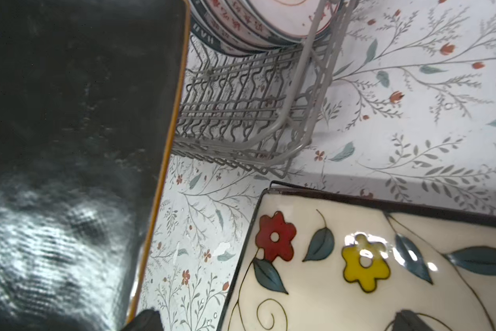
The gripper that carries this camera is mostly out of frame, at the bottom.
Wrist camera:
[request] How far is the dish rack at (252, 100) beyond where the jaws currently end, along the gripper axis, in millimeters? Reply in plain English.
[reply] Only counting the approach direction, the dish rack at (252, 100) is forward of the fingertip plane by 322 millimeters.
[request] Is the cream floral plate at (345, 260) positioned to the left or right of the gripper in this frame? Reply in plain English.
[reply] The cream floral plate at (345, 260) is positioned to the gripper's right.
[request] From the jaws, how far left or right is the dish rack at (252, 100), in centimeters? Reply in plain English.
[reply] Measured left/right from the fingertips, the dish rack at (252, 100) sits 3.1 centimeters left.
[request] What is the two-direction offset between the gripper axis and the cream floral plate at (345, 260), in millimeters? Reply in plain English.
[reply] The alignment correction needed for the cream floral plate at (345, 260) in the gripper's own frame is 50 millimeters right and 48 millimeters down.
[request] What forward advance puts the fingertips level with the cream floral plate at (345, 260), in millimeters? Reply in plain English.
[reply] Ignoring sideways offset, the cream floral plate at (345, 260) is ahead of the fingertips along the gripper's axis by 80 millimeters.
